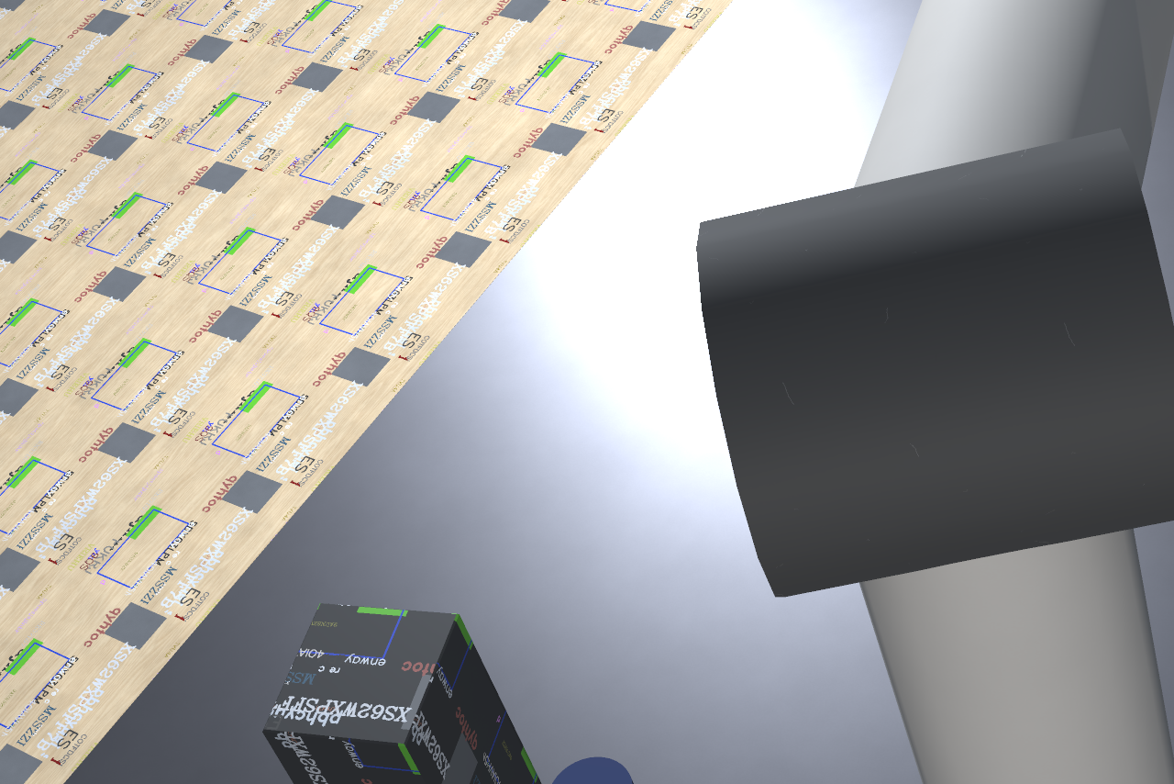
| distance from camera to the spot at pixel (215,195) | 3.02m |
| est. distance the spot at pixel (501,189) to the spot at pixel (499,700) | 1.82m |
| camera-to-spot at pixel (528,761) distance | 1.13m |
